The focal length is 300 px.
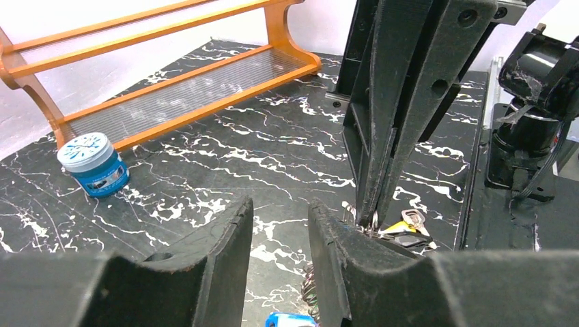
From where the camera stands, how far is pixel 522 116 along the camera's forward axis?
36.3 centimetres

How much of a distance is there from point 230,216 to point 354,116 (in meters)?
0.11

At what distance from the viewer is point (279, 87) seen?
60.9 centimetres

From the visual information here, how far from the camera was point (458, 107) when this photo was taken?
1.627 ft

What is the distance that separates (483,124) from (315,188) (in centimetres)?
29.1

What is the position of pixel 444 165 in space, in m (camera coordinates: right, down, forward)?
(0.219, -0.002, 0.401)

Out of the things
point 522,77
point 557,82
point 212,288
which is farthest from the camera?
point 522,77

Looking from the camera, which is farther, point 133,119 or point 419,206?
point 133,119

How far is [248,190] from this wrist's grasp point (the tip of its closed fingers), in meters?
0.26

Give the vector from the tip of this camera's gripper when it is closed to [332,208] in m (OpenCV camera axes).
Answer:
(0.062, 0.034, 0.215)

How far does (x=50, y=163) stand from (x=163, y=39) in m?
0.42

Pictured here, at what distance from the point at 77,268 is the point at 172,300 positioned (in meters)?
0.02

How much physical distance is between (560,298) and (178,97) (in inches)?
24.76

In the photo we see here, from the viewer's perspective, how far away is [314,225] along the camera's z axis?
0.11 meters

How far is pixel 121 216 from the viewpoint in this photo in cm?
38.8

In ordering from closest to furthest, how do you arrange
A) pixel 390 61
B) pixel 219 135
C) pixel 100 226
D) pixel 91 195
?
pixel 390 61 → pixel 100 226 → pixel 91 195 → pixel 219 135

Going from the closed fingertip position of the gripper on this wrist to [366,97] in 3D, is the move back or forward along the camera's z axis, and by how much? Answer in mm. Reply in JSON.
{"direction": "forward", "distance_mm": 35}

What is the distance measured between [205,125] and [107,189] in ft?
0.63

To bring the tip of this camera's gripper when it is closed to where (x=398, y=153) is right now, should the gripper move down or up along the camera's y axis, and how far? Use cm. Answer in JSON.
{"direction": "up", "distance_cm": 2.4}

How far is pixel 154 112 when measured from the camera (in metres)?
0.56

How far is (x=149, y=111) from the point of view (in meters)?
0.56

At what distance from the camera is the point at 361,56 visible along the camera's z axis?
0.571ft

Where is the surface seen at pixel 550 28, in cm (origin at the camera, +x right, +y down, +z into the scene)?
(28.7, -14.9, 31.4)

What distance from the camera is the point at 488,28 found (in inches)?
5.59

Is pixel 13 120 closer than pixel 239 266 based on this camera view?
No

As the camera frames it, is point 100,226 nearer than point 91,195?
Yes

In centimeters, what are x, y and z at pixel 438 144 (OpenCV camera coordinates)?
(22.7, -3.2, 43.2)
